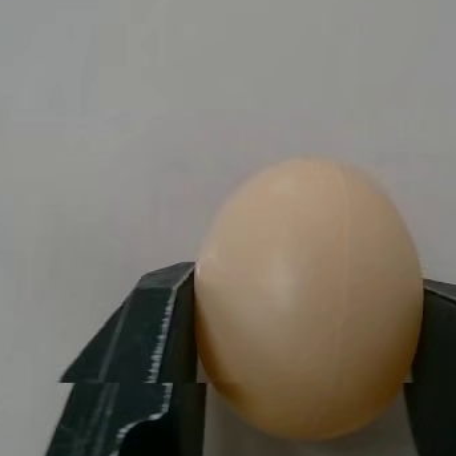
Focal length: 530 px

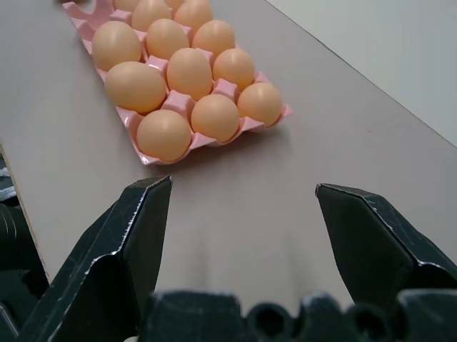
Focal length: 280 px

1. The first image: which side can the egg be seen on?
Right
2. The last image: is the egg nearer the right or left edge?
Left
